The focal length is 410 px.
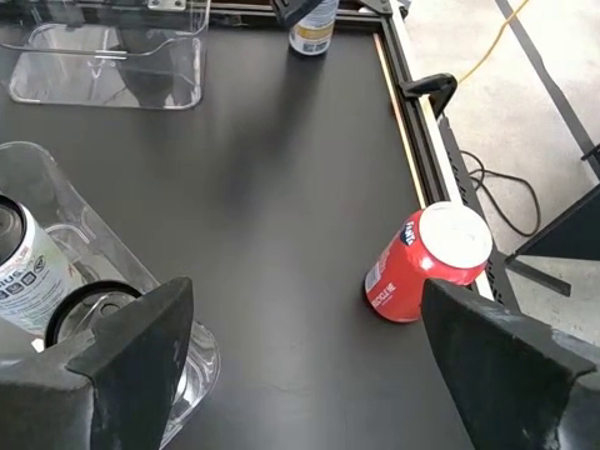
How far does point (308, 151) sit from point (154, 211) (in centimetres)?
19.0

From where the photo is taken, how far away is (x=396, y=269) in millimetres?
330

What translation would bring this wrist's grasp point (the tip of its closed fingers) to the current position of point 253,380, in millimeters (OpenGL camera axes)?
(-43, -116, -238)

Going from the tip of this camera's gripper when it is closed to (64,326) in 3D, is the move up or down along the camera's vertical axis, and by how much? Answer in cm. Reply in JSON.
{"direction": "down", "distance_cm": 3.2}

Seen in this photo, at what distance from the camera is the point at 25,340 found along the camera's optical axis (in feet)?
1.078

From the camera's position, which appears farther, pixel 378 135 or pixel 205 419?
pixel 378 135

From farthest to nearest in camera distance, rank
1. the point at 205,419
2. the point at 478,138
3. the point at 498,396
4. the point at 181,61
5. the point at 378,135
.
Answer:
the point at 478,138, the point at 378,135, the point at 181,61, the point at 205,419, the point at 498,396

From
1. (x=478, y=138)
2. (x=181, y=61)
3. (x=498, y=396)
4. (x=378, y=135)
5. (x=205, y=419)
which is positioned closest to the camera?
(x=498, y=396)

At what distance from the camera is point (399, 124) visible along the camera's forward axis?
0.524 meters

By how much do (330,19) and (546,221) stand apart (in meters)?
1.416

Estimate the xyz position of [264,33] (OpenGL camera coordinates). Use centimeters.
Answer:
(-5.2, 27.6, -57.7)

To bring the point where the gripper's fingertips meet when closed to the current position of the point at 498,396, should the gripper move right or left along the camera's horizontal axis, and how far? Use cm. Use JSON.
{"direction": "right", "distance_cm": 3.5}

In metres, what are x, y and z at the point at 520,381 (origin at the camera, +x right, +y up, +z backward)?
(0.038, -0.027, -0.072)

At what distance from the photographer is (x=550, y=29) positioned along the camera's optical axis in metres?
2.283

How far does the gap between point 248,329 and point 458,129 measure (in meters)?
1.649

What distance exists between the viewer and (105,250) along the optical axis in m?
0.378

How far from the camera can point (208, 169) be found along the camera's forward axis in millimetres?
447

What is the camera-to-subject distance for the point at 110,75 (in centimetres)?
43.0

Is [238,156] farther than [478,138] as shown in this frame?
No

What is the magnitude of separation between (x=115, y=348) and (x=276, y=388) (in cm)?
30.8

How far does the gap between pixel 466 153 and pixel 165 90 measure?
1506mm

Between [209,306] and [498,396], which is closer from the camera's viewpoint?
[498,396]

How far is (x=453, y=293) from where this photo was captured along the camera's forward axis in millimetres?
95

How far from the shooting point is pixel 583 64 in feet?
7.072

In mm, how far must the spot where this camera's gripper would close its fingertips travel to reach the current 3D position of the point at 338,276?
303

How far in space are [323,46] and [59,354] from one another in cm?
56.2

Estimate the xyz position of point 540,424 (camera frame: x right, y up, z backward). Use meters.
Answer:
(0.039, -0.033, -0.069)
